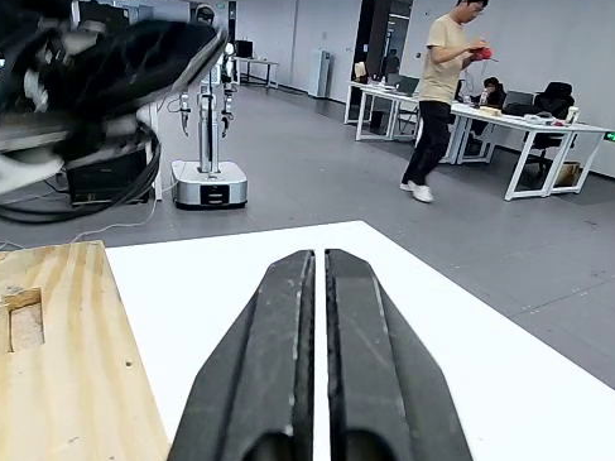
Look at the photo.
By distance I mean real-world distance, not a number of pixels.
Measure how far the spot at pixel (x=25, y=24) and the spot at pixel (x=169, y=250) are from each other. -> 0.478 m
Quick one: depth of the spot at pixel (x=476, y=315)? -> 0.569 m
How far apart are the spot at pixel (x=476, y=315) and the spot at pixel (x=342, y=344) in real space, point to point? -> 0.575 m
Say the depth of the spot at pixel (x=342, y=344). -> 0.063 m
